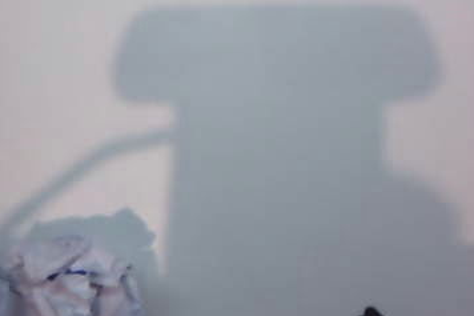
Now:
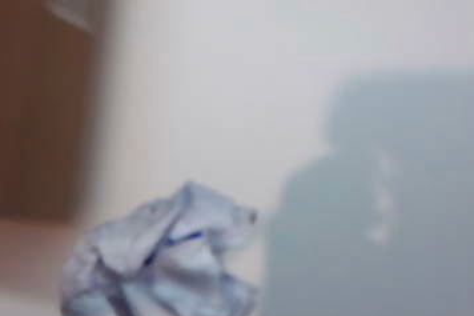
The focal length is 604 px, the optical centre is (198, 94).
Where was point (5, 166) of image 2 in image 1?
out of view
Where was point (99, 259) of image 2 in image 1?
moved
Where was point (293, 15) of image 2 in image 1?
out of view
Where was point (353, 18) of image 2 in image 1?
out of view
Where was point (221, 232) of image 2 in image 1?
moved
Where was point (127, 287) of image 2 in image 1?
moved
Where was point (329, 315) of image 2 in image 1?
out of view
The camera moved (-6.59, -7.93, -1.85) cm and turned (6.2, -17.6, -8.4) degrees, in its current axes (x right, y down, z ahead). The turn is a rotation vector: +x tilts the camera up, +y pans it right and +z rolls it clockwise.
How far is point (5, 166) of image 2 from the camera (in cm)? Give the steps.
Match in image 1: out of view, so can't triangulate
Depth by eye ≈ 19.0 cm
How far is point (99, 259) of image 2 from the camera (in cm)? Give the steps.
Match in image 1: it moved, so can't triangulate
Depth by eye ≈ 8.8 cm
